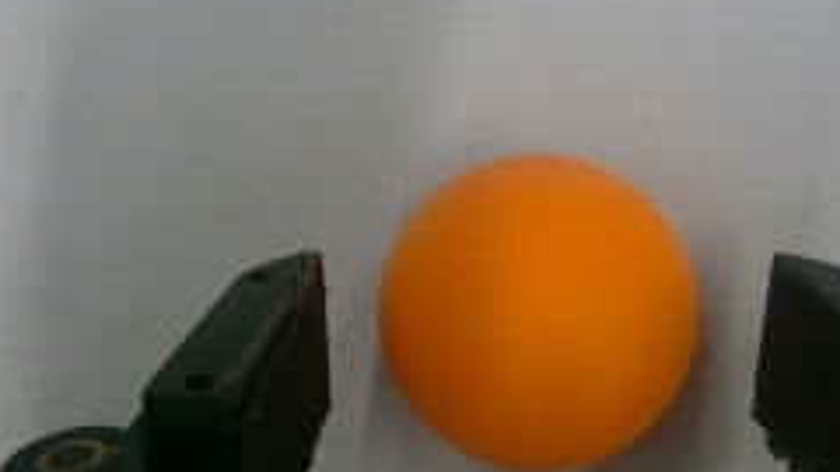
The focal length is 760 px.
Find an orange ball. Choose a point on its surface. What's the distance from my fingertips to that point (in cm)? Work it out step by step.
Where the fingertips would meet: at (544, 309), depth: about 11.4 cm
Orange ball: at (537, 288), depth: about 8.6 cm
Forward = object depth - fingertip depth = 8.6 - 11.4 = -2.8 cm
Right of the fingertips: about -0.3 cm
Down from the fingertips: about -0.4 cm
Straight-line distance = sqrt(forward^2 + right^2 + down^2) = sqrt((-2.8)^2 + (-0.3)^2 + (-0.4)^2) = 2.8 cm
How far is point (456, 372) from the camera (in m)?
0.088
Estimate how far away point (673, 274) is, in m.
0.093
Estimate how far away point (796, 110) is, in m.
0.116
